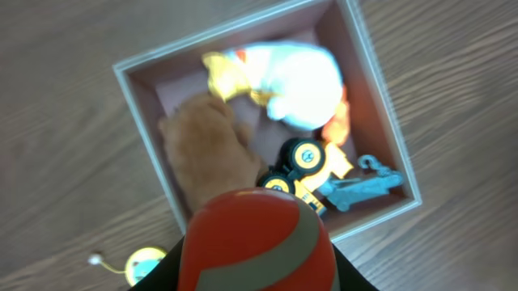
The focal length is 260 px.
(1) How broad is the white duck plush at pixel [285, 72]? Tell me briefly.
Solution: Probably around 2.5 inches.
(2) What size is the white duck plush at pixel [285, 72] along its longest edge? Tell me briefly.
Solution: Approximately 4.9 inches.
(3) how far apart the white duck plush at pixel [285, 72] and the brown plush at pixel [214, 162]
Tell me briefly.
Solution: About 3.9 inches, straight-line.
